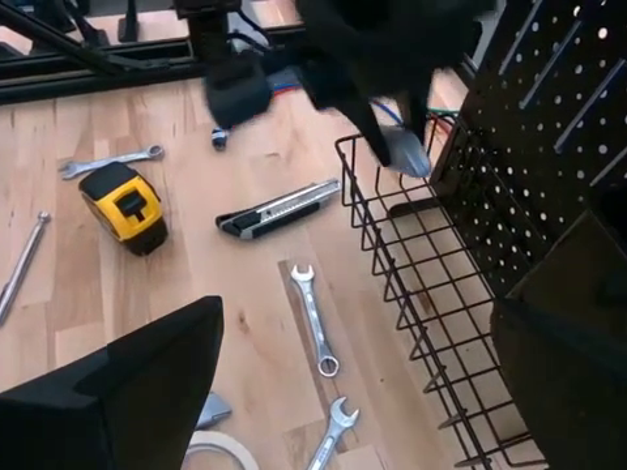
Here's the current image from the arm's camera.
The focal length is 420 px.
For point column 517, row 259 and point column 401, row 45, whose distance to the camera is larger? point column 517, row 259
How far from the camera would you say point column 409, row 118 is (cm)? No need to be exact. 25
Distance from point column 152, row 51 to point column 222, row 439 (cm)? No need to be exact. 53
If I'm looking through this camera, how far away is point column 438, row 422 (cm)? No need to be exact. 37
Where along the depth axis is point column 222, row 439, counting from the camera (cm)? No need to be exact. 35
